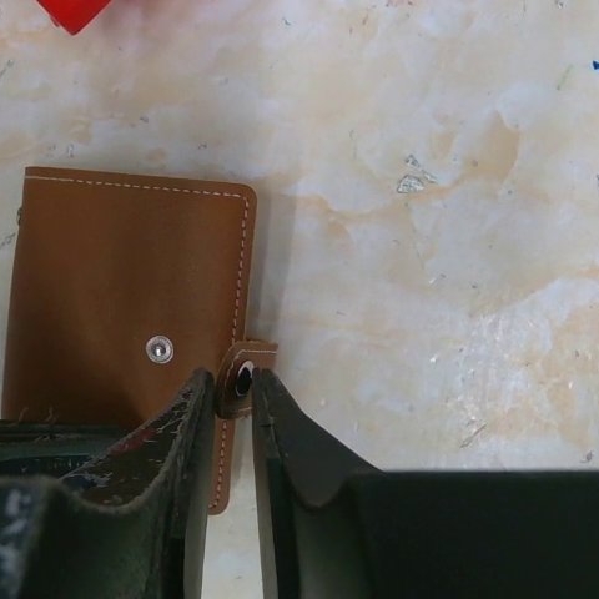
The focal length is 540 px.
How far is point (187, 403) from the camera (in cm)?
11.3
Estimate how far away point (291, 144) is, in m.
0.174
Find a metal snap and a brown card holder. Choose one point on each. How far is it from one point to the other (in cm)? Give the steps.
Metal snap: at (157, 348), depth: about 16.6 cm
Brown card holder: at (132, 261), depth: about 16.5 cm
Gap in the image plane: about 2.8 cm
Depth gap = 16.6 - 16.5 = 0.1 cm
Total distance = sqrt(gap in the image plane^2 + depth gap^2) = sqrt(2.8^2 + 0.1^2) = 2.8 cm
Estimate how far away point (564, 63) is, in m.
0.161
